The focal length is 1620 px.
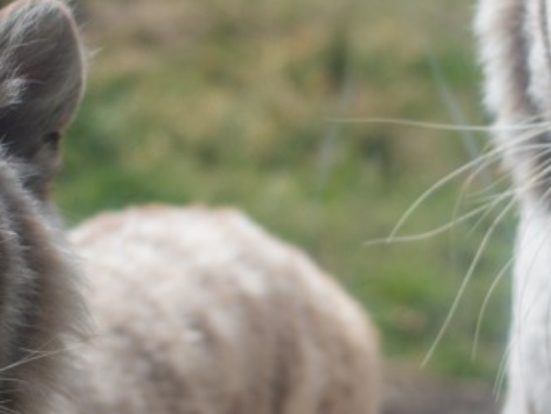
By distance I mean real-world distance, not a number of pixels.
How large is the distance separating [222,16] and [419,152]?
1.44 meters

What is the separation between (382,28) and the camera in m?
5.41

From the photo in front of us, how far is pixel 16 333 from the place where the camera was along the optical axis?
6.74 feet

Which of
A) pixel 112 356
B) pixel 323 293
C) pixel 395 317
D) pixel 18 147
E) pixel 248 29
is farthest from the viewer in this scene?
pixel 248 29

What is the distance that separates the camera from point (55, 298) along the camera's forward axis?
2.10m

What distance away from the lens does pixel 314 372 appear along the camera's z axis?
2.96m

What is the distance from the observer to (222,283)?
293 centimetres

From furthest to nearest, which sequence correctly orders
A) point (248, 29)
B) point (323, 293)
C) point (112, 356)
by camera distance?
point (248, 29)
point (323, 293)
point (112, 356)

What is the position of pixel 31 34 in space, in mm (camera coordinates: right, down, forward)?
(-309, -218, 2059)

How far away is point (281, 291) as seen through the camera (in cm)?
299

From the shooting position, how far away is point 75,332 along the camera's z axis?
6.99 ft

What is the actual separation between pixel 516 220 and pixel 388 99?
7.34 feet

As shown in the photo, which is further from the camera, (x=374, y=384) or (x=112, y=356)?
(x=374, y=384)

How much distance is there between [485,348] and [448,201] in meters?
0.89

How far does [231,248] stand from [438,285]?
6.32 ft

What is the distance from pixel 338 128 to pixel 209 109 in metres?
0.62

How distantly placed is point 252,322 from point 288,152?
101 inches

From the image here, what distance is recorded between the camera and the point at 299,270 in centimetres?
311

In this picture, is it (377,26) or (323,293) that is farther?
(377,26)

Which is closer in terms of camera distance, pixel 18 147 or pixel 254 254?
pixel 18 147

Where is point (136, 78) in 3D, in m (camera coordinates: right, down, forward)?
(-0.48, -0.44, 5.60)

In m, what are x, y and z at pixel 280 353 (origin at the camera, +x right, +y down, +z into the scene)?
(0.01, 0.26, 2.93)

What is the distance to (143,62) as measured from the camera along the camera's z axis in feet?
18.6
